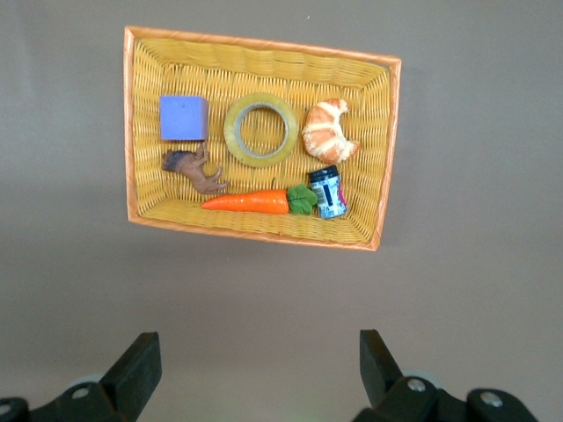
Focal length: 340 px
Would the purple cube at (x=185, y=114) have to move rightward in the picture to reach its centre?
yes
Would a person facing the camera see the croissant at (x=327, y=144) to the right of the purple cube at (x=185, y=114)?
no
